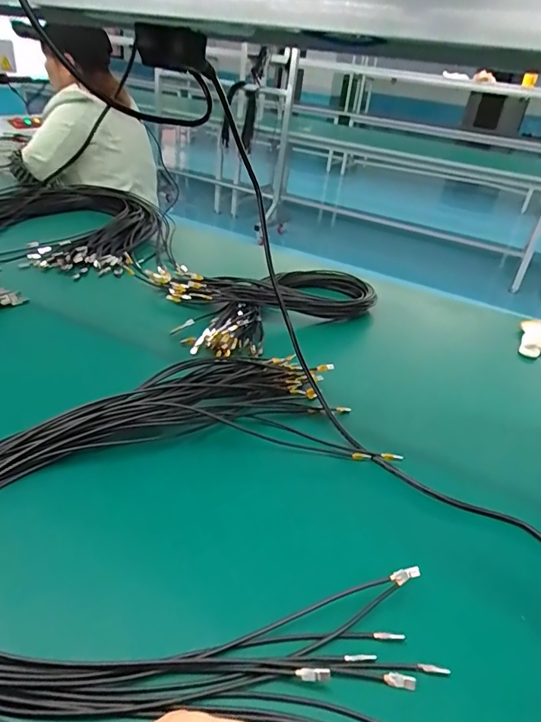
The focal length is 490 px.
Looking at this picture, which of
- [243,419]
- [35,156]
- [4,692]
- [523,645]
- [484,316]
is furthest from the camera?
[35,156]

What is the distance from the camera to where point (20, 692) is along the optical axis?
13.09 inches

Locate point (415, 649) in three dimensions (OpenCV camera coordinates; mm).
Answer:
(116, 232, 391)

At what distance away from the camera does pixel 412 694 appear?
36.3cm

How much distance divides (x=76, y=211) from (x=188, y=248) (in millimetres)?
400

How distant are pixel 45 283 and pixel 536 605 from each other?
92.6 cm

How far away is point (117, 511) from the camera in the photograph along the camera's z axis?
0.539 metres

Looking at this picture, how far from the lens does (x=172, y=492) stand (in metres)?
0.557

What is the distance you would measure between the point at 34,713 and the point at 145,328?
561mm

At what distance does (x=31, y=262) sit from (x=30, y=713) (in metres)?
0.885

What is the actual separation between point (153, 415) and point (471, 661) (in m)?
0.385

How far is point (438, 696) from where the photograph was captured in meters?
0.363

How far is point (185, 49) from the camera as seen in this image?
0.452 metres

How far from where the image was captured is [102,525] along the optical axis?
0.532 m

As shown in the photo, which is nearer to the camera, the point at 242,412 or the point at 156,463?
the point at 156,463

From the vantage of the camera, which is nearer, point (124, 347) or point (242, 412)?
point (242, 412)

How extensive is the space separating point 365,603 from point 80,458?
12.95 inches

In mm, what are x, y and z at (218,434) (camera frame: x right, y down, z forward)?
(-63, 89, 591)

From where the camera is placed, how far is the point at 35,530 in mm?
502

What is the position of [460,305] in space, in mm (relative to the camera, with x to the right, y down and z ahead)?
(444, -128, 1135)

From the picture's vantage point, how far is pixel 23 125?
7.385 ft

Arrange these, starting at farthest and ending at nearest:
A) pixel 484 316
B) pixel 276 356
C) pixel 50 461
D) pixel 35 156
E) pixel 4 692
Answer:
1. pixel 35 156
2. pixel 484 316
3. pixel 276 356
4. pixel 50 461
5. pixel 4 692

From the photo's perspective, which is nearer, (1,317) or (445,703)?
(445,703)
